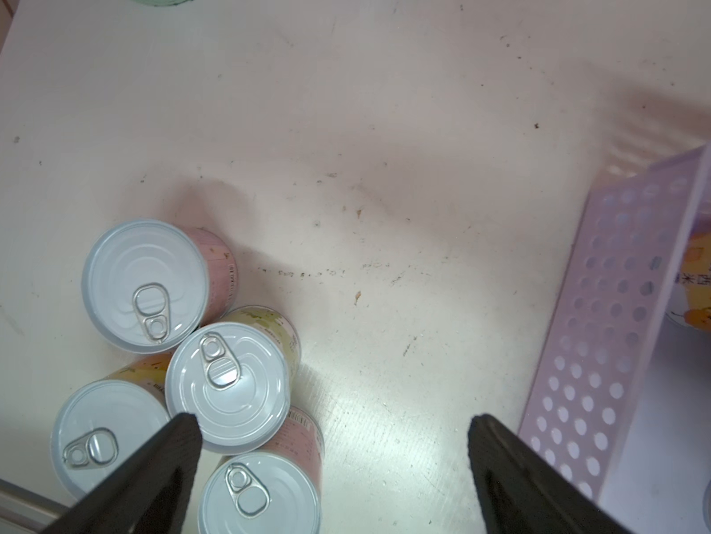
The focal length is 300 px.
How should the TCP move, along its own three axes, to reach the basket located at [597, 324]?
Right by 175 mm, down by 35 mm and forward by 96 mm.
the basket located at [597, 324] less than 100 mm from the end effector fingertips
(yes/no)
No.
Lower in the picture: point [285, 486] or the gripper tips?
Point [285, 486].
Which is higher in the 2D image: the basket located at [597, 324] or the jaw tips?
The basket located at [597, 324].
